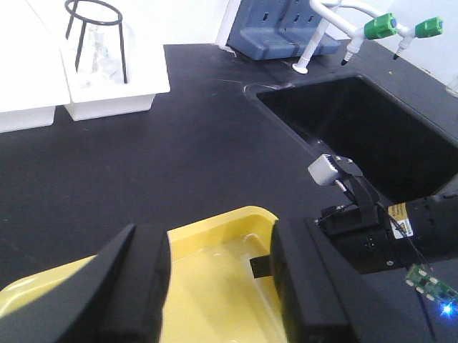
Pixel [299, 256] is 295 millimeters above the counter.
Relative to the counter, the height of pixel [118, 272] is 280 millimeters.
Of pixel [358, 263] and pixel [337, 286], pixel [337, 286] is higher.
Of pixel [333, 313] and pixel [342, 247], pixel [333, 313] is higher.
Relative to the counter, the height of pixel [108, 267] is 284 millimeters.
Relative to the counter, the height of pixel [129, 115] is 0 millimeters.
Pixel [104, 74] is 27 millimeters above the counter.
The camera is 367 millimeters above the counter.
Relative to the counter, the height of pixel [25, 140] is 0 millimeters.
